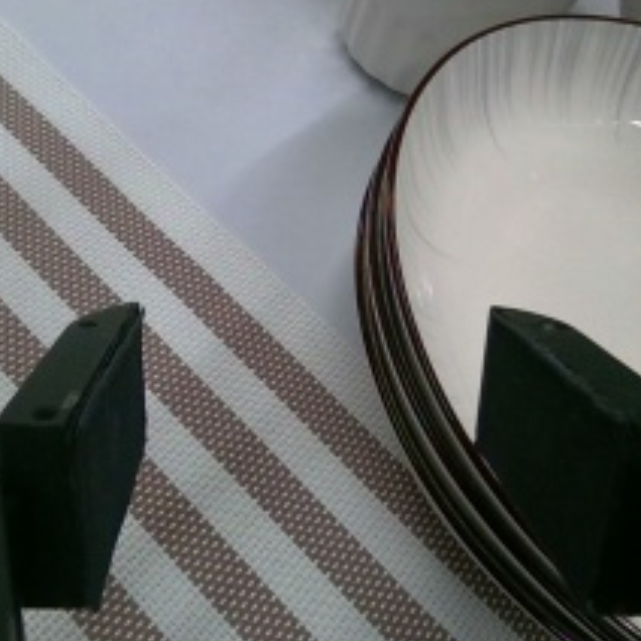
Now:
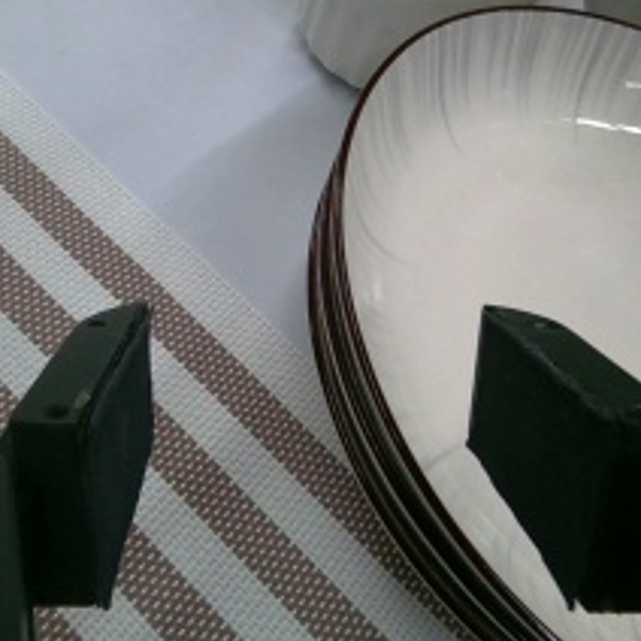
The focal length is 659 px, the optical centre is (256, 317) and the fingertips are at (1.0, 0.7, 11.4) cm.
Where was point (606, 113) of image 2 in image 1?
out of view
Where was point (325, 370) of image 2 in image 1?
[374, 355]
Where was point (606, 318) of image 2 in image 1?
out of view
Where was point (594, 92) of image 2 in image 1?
[635, 95]
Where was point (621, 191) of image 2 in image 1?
out of view
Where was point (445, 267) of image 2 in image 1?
[492, 263]
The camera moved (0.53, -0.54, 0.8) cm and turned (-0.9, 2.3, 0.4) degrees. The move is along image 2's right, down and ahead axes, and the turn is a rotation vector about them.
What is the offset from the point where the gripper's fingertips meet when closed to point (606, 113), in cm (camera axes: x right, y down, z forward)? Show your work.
Match in image 1: out of view, so can't triangulate
Depth ≈ 20.0 cm
Right of the camera = (x − centre x) × depth / focal length = (606 − 256) × 20.0 / 659 = 10.6 cm
Down from the camera = (y − centre y) × depth / focal length = (113 − 317) × 20.0 / 659 = -6.2 cm
Offset = (right, down, depth) − fingertips = (10.6, -6.2, 20.0) − (1.0, 0.7, 11.4) = (9.6, -6.9, 8.6) cm
Would closing now pinch that exact spot? no
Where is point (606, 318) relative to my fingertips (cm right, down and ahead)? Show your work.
Match in image 1: out of view, so can't triangulate
Depth ≈ 18.8 cm
Right of the camera = (x − centre x) × depth / focal length = (606 − 256) × 18.8 / 659 = 10.0 cm
Down from the camera = (y − centre y) × depth / focal length = (318 − 317) × 18.8 / 659 = 0.0 cm
Offset = (right, down, depth) − fingertips = (10.0, 0.0, 18.8) − (1.0, 0.7, 11.4) = (9.0, -0.7, 7.4) cm
Would closing now pinch that exact spot? no
